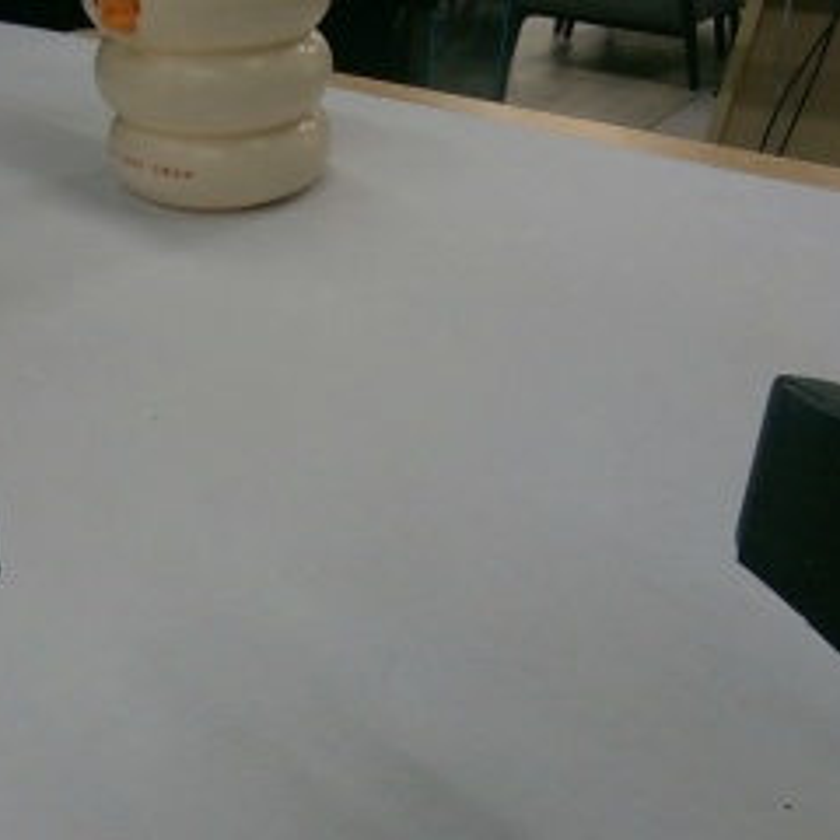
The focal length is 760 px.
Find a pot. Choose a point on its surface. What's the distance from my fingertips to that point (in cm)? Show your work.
Where the fingertips would meet: at (370, 463), depth: about 11.2 cm
Pot: at (218, 110), depth: about 30.2 cm
Forward = object depth - fingertip depth = 30.2 - 11.2 = 19.0 cm
Right of the fingertips: about -4.5 cm
Down from the fingertips: about -12.9 cm
Total distance = sqrt(forward^2 + right^2 + down^2) = sqrt(19.0^2 + (-4.5)^2 + (-12.9)^2) = 23.4 cm
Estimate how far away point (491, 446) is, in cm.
20.9
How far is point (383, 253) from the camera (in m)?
0.303
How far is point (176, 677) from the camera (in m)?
0.154
